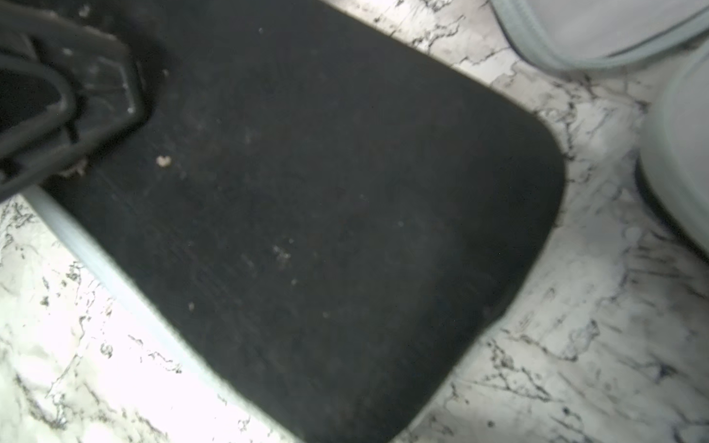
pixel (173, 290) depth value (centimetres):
7.8
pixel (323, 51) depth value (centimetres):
10.4
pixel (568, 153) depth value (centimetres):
10.9
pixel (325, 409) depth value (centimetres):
7.3
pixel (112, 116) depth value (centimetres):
8.3
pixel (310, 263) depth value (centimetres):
8.1
